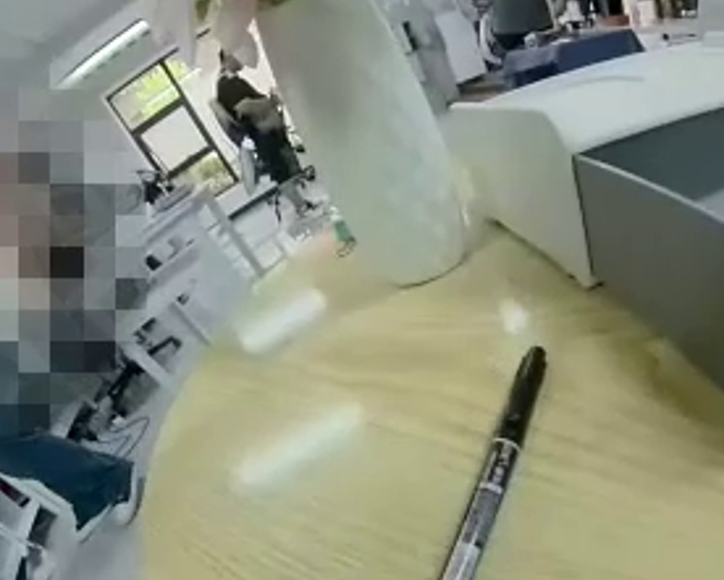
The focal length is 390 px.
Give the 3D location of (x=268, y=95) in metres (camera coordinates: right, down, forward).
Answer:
(-0.836, -1.739, 3.584)

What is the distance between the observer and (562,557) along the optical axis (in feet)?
0.282

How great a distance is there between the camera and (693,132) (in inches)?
6.03

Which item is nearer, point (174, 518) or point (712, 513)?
point (712, 513)

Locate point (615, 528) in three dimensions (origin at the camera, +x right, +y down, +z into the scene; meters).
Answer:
(0.074, 0.066, 0.085)

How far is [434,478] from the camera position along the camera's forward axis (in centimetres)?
13.2

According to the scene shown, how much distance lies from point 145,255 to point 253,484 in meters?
1.502

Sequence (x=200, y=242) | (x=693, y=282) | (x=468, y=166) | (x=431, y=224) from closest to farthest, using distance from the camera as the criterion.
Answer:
(x=693, y=282), (x=431, y=224), (x=468, y=166), (x=200, y=242)

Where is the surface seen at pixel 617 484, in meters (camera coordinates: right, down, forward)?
(0.080, 0.057, 0.096)

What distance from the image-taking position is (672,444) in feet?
0.318

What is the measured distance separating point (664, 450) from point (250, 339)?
0.963 feet

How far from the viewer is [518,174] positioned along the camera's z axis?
205 millimetres

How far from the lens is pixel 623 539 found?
8.1 centimetres

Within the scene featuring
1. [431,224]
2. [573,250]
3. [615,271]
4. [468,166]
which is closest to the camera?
[615,271]

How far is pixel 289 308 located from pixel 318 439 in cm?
16.5

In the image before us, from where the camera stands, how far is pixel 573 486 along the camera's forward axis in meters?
0.103

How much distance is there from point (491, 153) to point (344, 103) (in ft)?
0.281

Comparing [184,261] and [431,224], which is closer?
[431,224]

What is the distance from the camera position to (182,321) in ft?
7.475

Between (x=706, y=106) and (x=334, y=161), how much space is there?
0.188m

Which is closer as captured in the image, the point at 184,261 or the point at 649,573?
the point at 649,573

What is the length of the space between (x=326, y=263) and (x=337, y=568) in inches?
11.33

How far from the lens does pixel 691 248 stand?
0.334 ft
